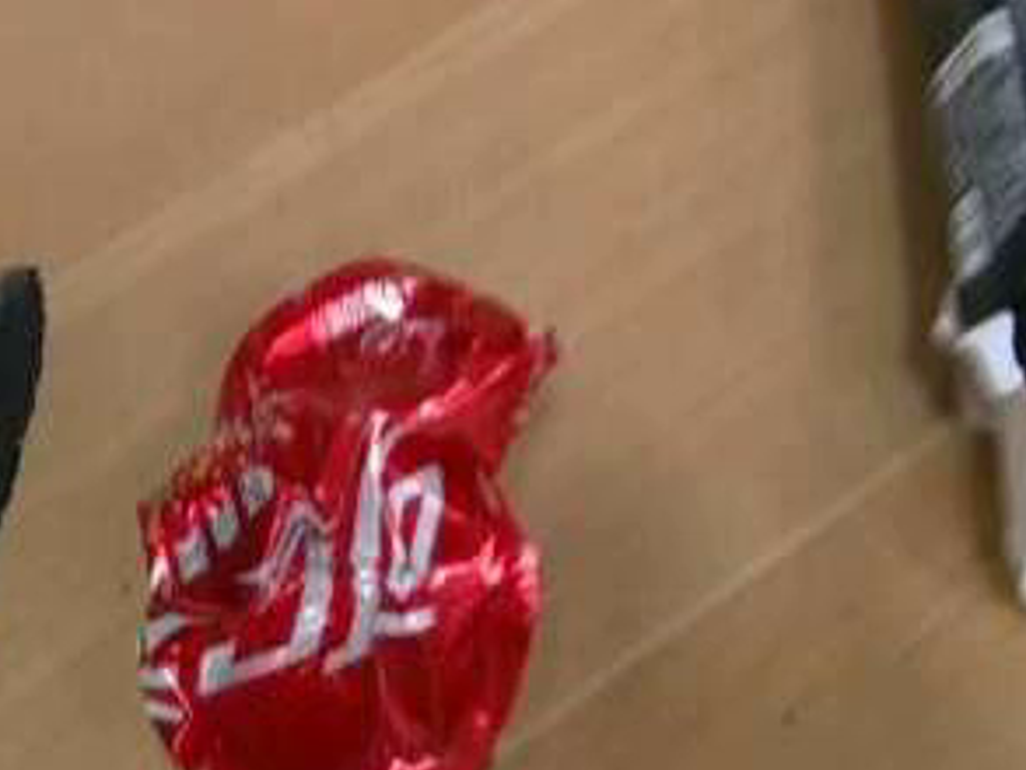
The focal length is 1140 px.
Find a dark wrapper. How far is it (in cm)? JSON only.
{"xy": [1020, 103], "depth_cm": 24.7}
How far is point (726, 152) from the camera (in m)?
0.301
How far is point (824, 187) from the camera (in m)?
0.292
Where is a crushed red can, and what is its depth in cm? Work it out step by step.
Pixel: (341, 551)
Endpoints: (146, 550), (541, 572)
Apparent span = √((541 - 146)² + (572 - 550)²) = 396 px
True span ≈ 7.8 cm
Depth = focal length × true span / apparent span = 1140 × 7.8 / 396 = 22.5 cm
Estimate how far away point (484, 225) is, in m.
0.303
